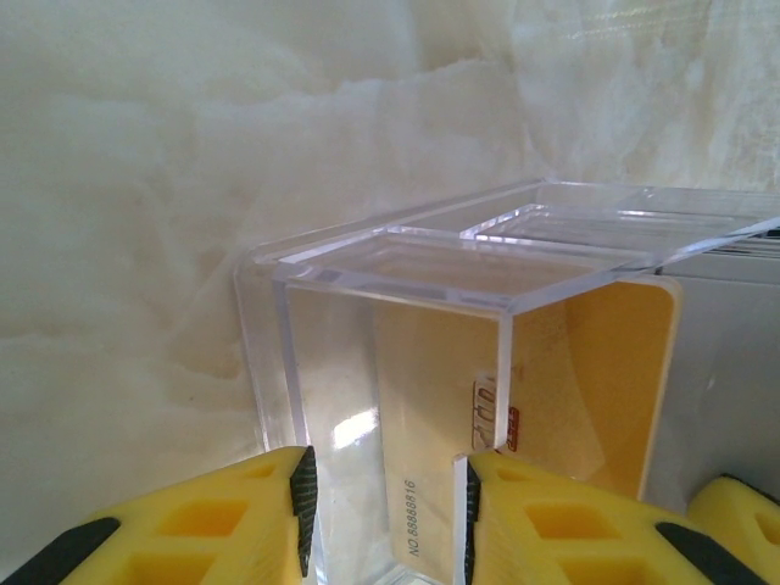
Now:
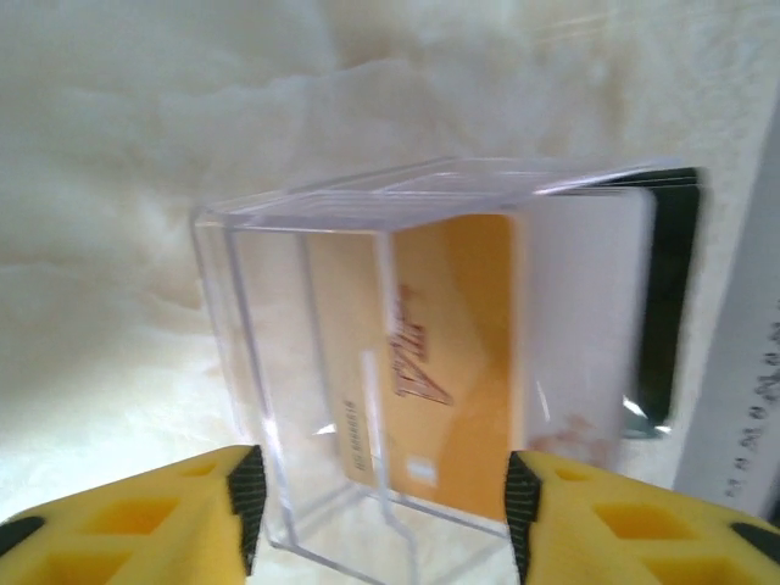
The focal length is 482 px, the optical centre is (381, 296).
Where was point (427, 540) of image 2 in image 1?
out of view
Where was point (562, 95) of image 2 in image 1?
[655, 104]
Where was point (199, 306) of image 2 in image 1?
[234, 375]
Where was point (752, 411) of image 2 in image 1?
out of view
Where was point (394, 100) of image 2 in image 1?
[479, 110]
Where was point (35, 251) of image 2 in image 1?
[21, 320]
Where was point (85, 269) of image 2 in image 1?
[90, 340]
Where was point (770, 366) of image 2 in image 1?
out of view
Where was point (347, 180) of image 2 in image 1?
[420, 211]
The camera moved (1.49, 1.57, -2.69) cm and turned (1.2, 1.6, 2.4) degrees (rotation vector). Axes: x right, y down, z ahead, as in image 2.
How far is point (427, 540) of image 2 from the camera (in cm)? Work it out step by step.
Match in image 1: out of view, so can't triangulate
Depth ≈ 20.7 cm
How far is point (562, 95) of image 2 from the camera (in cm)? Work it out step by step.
Match in image 1: (655, 104)
Lens distortion: small
With the camera's turn undone = (655, 104) rotated by (-1.2, -1.6, -2.4) degrees = (627, 108)
Parallax in x = 627 - 562 = 65 px
Pixels from centre = 627 - 381 = 246 px
Depth = (focal length × move right - pixels from centre × move ahead) / parallax = (482 × 1.49 - 246 × (-2.69)) / 65 = (718.18 - (-661.74)) / 65 = 1379.92 / 65 = 21.2 cm
